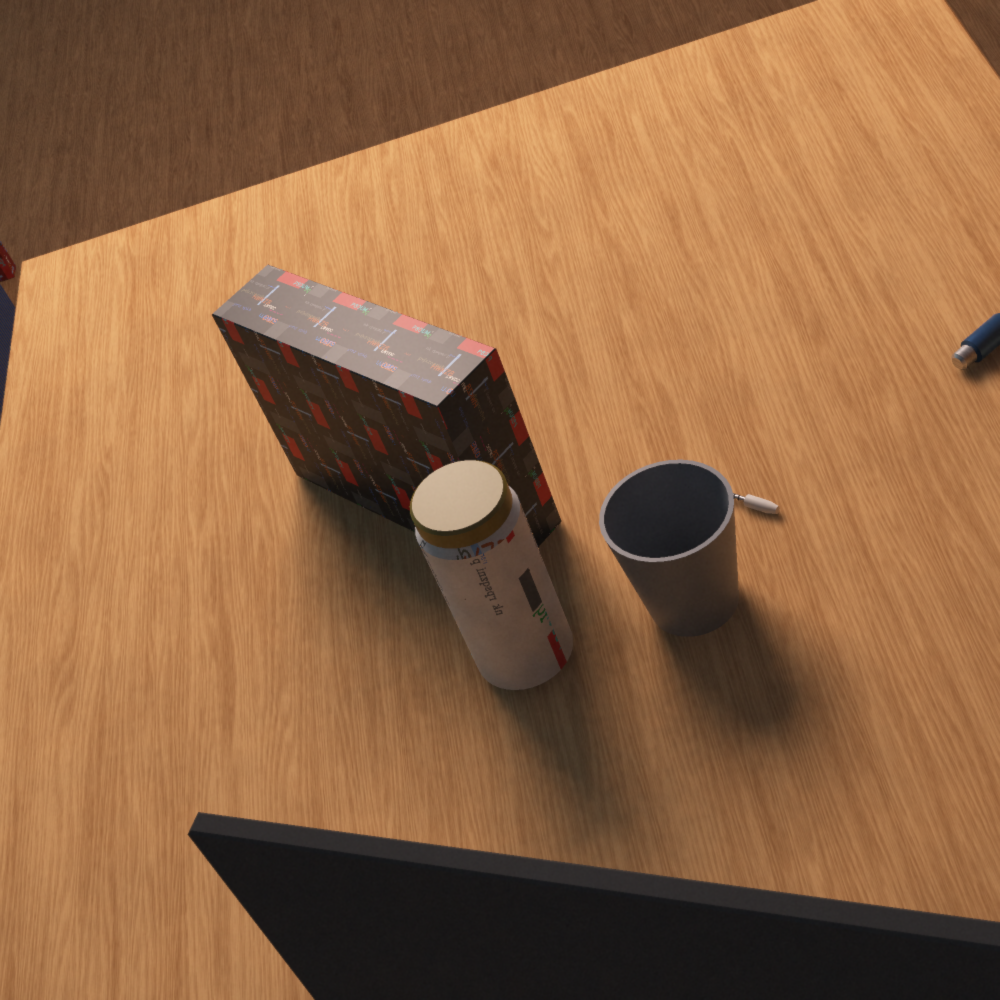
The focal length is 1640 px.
Query: Determine whether the jar seen at (491, 574) is positioned at a distance of less than 2000 mm from the camera.
Result: yes
Query: Does the gap between the lens and the plug seen at (758, 503) exceed 700 mm?
Result: yes
Query: Is the cup seen at (672, 526) at less than 1400 mm from the camera?
Result: yes
Query: Quick check: how far is the jar seen at (491, 574) from the plug seen at (758, 503) (millimeters)? No need to be exact. Reply in plain English.
Result: In the real scene, the jar seen at (491, 574) and the plug seen at (758, 503) are separated by 216 mm, point to point.
Query: what depth is pixel (594, 634) at
(in millimeters) No need to be exact. Reply in plain English.
Result: As far as I can tell, pixel (594, 634) is 1040 mm from the camera.
Query: Range to pixel (624, 613) (millimeters)? No need to be exact. Reply in plain English.
Result: Measured from the camera, pixel (624, 613) is 1045 mm away.
